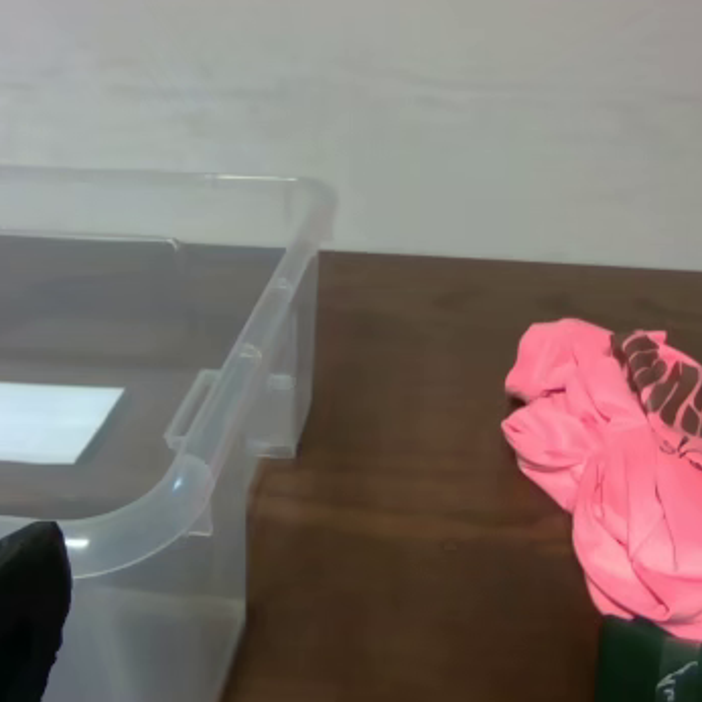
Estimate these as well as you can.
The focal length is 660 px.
**Question:** How far do I need to slide sideways to line up with the container at [37, 321]?
**Answer:** 23.1 centimeters to the left.

**Question:** How far is the pink garment at [640, 435] from the end of the gripper fingers?
**Answer:** 26.4 centimeters.

**Question:** What is the projected distance from the fingertips to the container at [37, 321] along the approach direction?
**Answer:** 31.4 centimeters.

